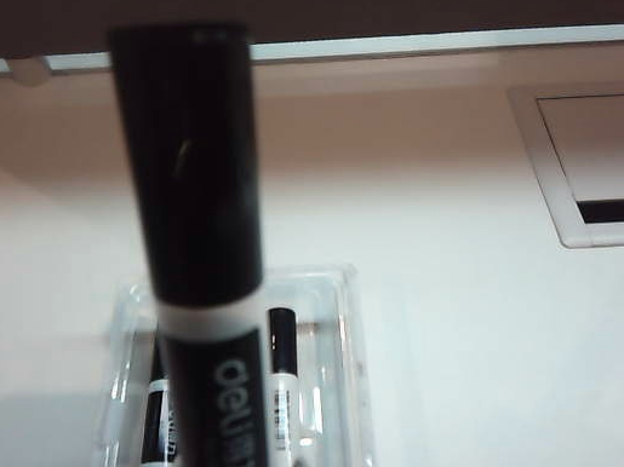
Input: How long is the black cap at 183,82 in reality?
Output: about 1.1 inches
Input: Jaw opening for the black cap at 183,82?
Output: about 0.5 inches
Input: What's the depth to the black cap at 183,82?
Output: about 2.0 inches
